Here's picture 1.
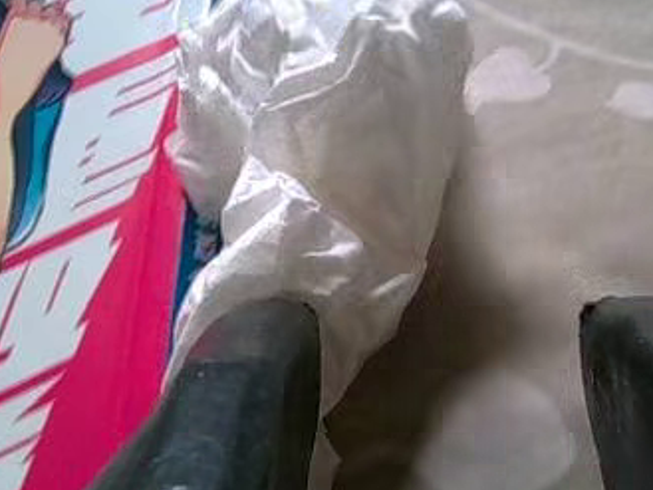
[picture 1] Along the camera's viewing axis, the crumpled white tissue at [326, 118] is 0.111m out.
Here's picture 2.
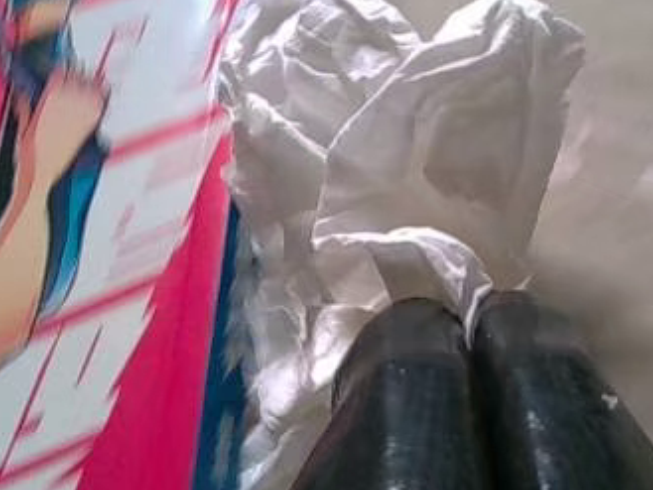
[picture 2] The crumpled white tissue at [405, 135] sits 0.111m from the camera.
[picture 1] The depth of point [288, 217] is 0.109m.
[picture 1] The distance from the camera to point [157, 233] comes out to 0.130m.
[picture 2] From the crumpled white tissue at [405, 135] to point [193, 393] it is 0.049m.
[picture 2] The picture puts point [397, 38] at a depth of 0.117m.
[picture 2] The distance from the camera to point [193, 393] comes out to 0.122m.
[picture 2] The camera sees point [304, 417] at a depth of 0.119m.
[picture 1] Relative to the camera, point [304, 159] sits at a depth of 0.113m.
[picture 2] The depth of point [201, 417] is 0.120m.
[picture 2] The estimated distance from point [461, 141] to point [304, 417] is 0.046m.
